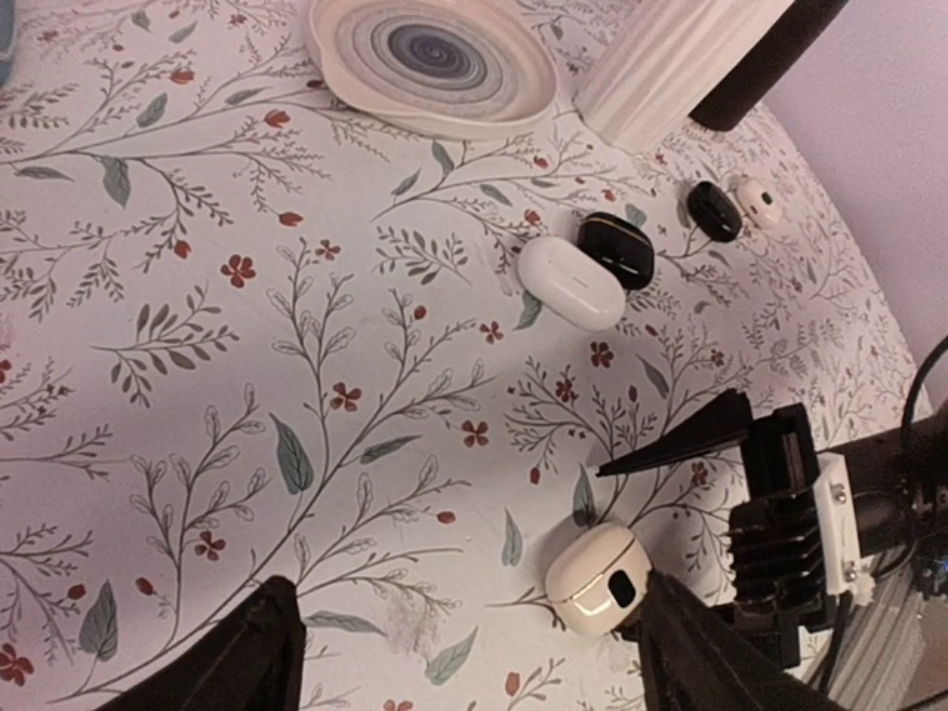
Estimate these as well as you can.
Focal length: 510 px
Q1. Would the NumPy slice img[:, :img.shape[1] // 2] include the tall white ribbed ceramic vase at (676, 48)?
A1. No

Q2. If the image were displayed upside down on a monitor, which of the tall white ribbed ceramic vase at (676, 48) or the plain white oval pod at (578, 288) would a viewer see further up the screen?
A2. The plain white oval pod

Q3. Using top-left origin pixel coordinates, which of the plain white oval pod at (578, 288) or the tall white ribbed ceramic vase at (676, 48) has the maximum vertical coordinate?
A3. The plain white oval pod

